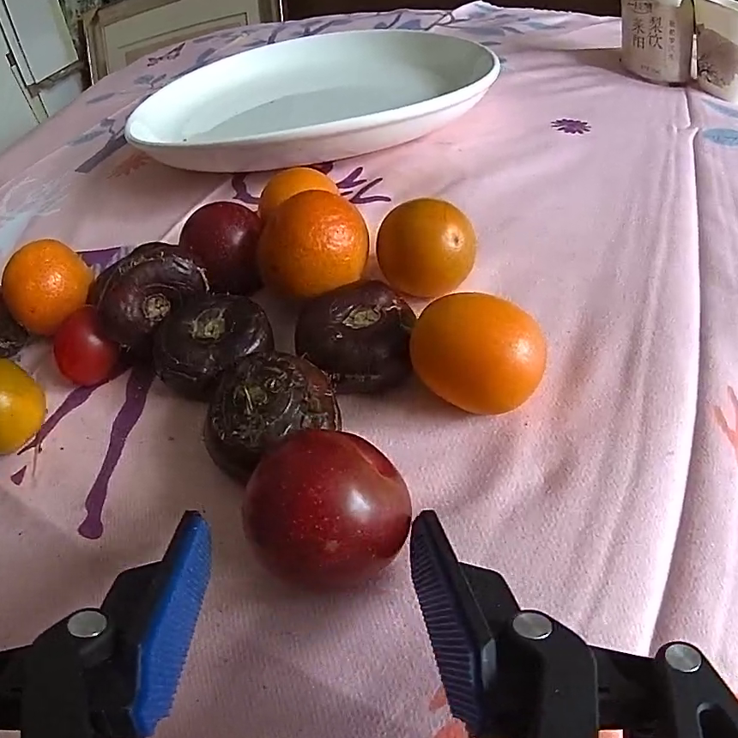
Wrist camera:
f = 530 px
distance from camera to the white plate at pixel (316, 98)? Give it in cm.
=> 34.7 centimetres
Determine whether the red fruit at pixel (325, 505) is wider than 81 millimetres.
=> no
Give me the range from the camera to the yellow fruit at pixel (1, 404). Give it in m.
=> 0.176 metres
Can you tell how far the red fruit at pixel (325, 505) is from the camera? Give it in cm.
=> 10.9 centimetres
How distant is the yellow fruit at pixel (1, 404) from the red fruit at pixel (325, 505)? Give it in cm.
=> 13.9 centimetres
